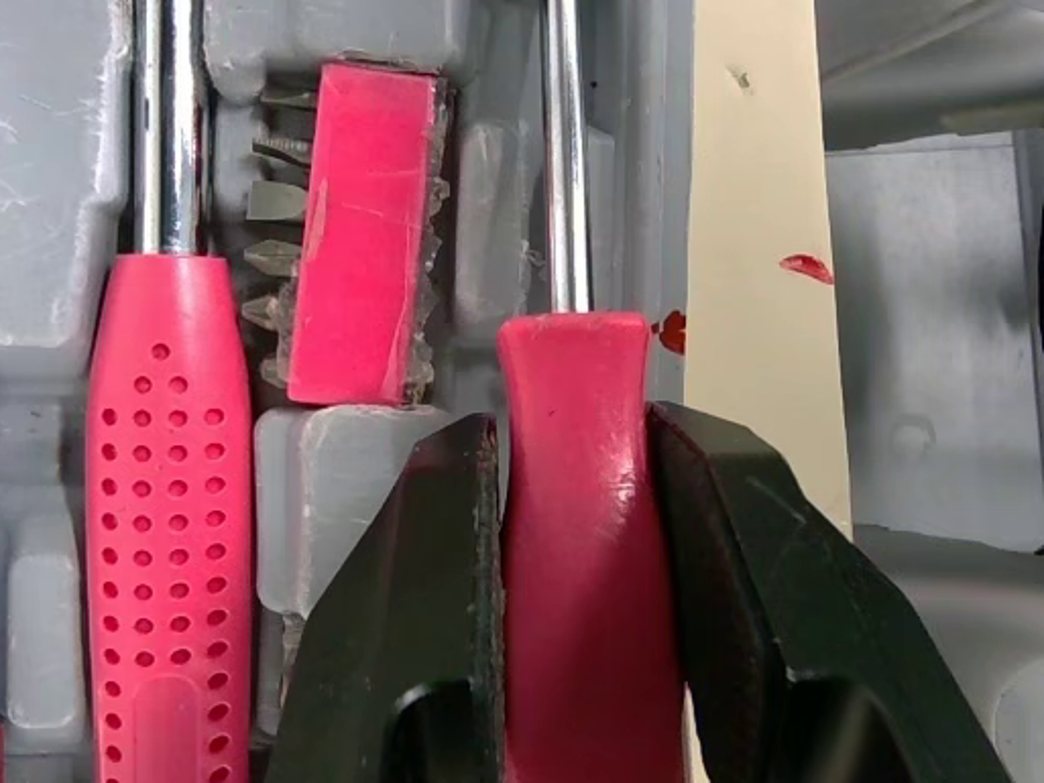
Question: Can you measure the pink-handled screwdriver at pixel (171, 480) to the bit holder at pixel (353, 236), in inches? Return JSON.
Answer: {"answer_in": 1.5}

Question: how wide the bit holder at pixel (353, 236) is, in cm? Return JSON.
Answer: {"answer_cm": 1.6}

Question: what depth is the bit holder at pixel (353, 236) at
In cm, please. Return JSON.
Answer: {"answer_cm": 10.3}

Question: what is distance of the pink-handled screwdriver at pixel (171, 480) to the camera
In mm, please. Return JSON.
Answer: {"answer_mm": 101}

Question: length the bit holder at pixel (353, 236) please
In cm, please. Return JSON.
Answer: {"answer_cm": 4.5}

